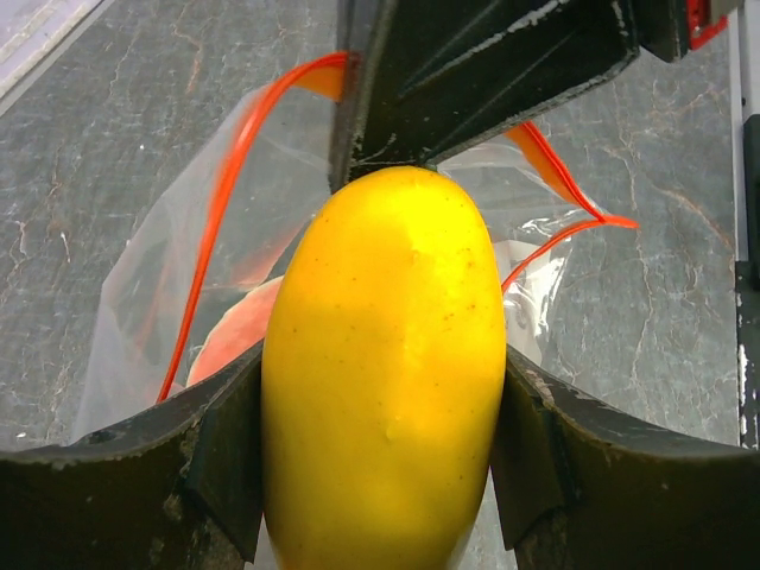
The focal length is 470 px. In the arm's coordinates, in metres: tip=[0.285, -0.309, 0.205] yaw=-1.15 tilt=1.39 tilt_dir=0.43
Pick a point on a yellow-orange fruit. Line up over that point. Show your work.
Yellow-orange fruit: pixel (386, 333)
Going straight down, the gripper lands at: (379, 343)
Offset right in the image ~ 0.005 m
Offset up in the image ~ -0.022 m, ignoring height (the point only appears above the landing spot because of the viewpoint)
Image right, in the arm's axes = (cos(yaw), sin(yaw)) = (cos(-1.15), sin(-1.15)) = (0.408, -0.913)
Image up, in the arm's axes = (-sin(yaw), cos(yaw)) = (0.913, 0.408)
Move = offset right * image right + offset up * image up = 0.005 * (0.408, -0.913) + (-0.022) * (0.913, 0.408) = (-0.018, -0.014) m
Target = tip + move = (0.285, -0.309) + (-0.018, -0.014) = (0.267, -0.323) m
Length of the move = sqrt((-0.018)**2 + (-0.014)**2) = 0.023 m
Lined up before moving (within 0.02 m)? 0.023 >= 0.02, so no
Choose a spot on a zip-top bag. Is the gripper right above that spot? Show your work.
Zip-top bag: pixel (178, 238)
Going straight down, the gripper lands at: (379, 343)
Offset right in the image ~ -0.183 m
Offset up in the image ~ 0.173 m
Image right, in the arm's axes = (cos(yaw), sin(yaw)) = (cos(-1.15), sin(-1.15)) = (0.408, -0.913)
Image up, in the arm's axes = (-sin(yaw), cos(yaw)) = (0.913, 0.408)
Move = offset right * image right + offset up * image up = -0.183 * (0.408, -0.913) + 0.173 * (0.913, 0.408) = (0.083, 0.238) m
Target = tip + move = (0.285, -0.309) + (0.083, 0.238) = (0.368, -0.071) m
Length of the move = sqrt(0.083**2 + 0.238**2) = 0.252 m
Lined up (within 0.02 m)? 0.252 >= 0.02, so no
